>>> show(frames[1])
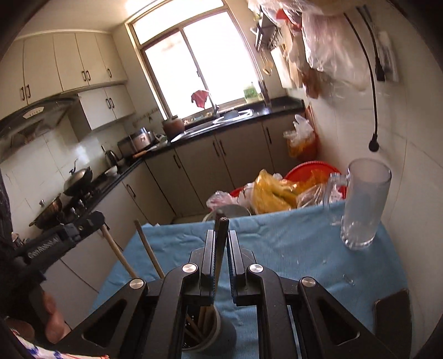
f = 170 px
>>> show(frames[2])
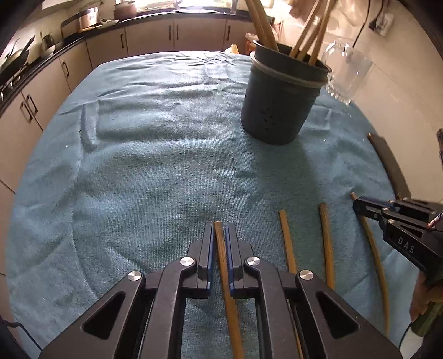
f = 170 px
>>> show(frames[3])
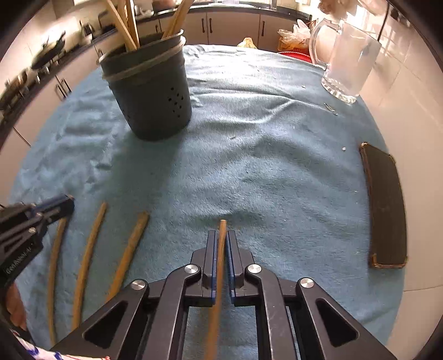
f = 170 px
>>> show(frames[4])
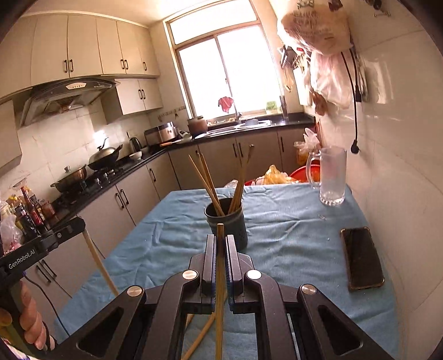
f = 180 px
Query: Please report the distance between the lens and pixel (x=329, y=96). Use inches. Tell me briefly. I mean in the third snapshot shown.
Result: Looks like 8.4 inches.
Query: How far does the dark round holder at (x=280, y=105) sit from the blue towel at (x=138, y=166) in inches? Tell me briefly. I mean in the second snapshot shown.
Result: Best guess: 5.8 inches.
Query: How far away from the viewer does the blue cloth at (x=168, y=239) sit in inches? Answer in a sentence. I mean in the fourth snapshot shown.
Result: That's 18.2 inches.
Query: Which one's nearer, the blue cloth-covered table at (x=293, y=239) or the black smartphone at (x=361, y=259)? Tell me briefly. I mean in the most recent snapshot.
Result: the black smartphone
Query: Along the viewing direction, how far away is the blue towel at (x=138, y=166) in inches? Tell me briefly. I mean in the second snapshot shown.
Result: Maybe 5.9 inches.
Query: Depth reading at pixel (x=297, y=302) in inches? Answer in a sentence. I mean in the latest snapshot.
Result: It's about 2.3 inches away.
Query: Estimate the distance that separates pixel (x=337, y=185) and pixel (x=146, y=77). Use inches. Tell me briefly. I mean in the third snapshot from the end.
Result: ~13.6 inches
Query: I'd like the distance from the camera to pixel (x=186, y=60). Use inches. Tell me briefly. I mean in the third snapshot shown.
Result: 10.3 inches from the camera.
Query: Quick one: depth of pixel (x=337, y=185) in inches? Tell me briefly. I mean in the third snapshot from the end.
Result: About 6.8 inches from the camera.
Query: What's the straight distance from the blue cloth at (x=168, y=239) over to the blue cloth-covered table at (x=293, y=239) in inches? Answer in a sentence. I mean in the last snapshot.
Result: It comes to 13.0 inches.
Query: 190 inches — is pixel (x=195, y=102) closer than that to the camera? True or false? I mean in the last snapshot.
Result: True.
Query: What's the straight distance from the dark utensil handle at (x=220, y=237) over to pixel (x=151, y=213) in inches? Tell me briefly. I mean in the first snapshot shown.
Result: Around 59.2 inches, point to point.
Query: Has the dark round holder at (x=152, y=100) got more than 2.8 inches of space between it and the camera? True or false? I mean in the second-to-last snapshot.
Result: True.
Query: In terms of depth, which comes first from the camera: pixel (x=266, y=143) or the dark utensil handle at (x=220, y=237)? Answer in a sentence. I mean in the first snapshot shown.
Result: The closer one is the dark utensil handle at (x=220, y=237).
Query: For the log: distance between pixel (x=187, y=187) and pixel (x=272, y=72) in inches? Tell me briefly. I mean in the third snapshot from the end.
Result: 5.0 inches
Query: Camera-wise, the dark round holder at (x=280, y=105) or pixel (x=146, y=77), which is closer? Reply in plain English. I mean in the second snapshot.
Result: The dark round holder at (x=280, y=105), by the look of it.
